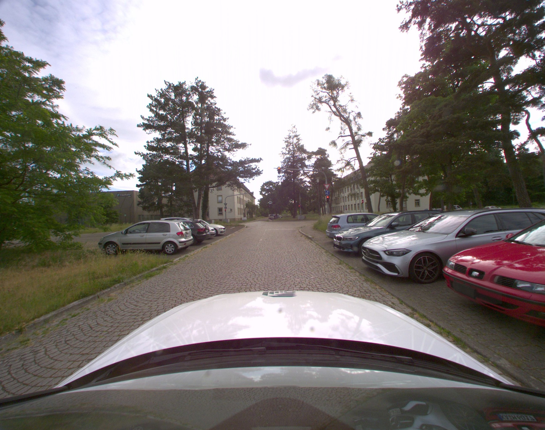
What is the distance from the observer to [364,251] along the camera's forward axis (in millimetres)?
5253

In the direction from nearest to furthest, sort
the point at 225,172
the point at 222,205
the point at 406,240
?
1. the point at 406,240
2. the point at 225,172
3. the point at 222,205

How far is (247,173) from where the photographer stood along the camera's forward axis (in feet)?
96.7

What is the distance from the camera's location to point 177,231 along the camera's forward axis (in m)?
9.02

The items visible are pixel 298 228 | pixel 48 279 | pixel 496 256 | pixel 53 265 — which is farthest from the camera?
pixel 298 228

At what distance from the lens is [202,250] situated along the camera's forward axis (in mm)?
10346

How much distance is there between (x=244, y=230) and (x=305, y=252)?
659 inches

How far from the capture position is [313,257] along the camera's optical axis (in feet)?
23.8

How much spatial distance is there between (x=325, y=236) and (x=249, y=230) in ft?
37.2

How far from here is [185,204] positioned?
168 ft

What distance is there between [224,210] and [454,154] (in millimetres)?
53506

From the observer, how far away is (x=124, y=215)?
50620 millimetres

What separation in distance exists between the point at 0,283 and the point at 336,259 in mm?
9560

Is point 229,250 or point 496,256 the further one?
point 229,250

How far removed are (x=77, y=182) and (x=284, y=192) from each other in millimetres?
47128

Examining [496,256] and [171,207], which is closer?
[496,256]

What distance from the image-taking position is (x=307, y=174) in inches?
1932

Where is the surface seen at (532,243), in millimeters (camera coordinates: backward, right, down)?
(-3065, 3853, 443)

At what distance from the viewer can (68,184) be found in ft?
26.2

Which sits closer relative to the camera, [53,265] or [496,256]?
[496,256]

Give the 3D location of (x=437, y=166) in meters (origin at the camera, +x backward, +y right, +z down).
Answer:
(-22.35, 17.62, -5.09)

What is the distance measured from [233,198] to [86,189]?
50356 millimetres

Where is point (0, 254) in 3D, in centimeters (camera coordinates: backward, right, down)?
(-791, -1071, 155)
